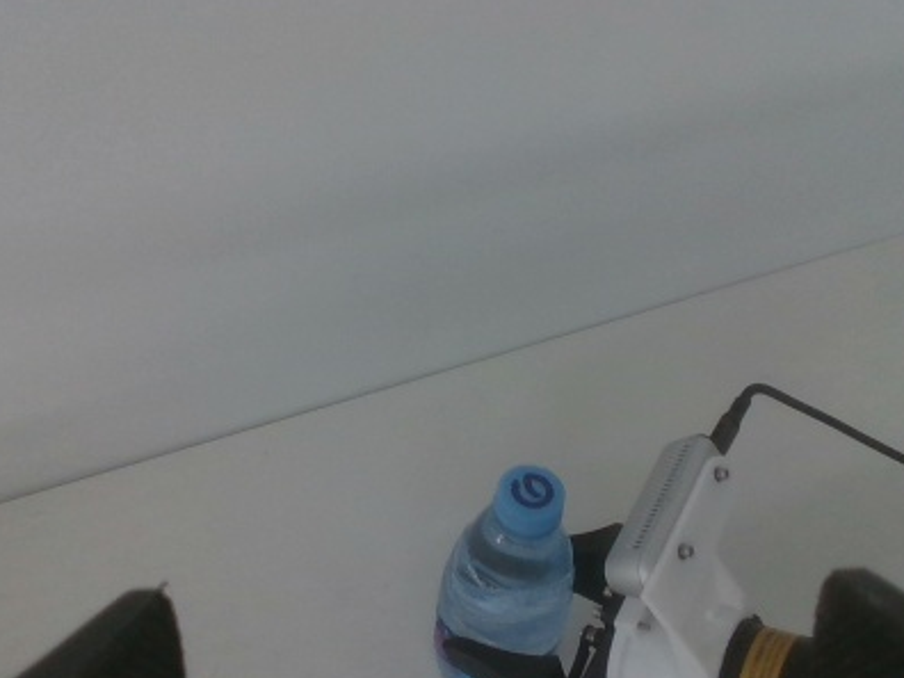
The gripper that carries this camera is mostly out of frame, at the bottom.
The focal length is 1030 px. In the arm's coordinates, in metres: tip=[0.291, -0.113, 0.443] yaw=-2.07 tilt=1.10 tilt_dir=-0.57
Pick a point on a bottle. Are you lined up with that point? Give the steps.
Bottle: at (510, 585)
Going straight down, the gripper lands: below the image
Offset right in the image: about 0.056 m
Offset up in the image: about 0.194 m
Image right, in the arm's axes = (cos(yaw), sin(yaw)) = (cos(-2.07), sin(-2.07)) = (-0.479, -0.878)
Image up, in the arm's axes = (-sin(yaw), cos(yaw)) = (0.878, -0.479)
Move = offset right * image right + offset up * image up = 0.056 * (-0.479, -0.878) + 0.194 * (0.878, -0.479) = (0.144, -0.142) m
New position = tip + move = (0.291, -0.113) + (0.144, -0.142) = (0.435, -0.255) m
Length of the move = sqrt(0.144^2 + (-0.142)^2) = 0.202 m
Lined up (within 0.02 m)? 0.202 >= 0.02, so no
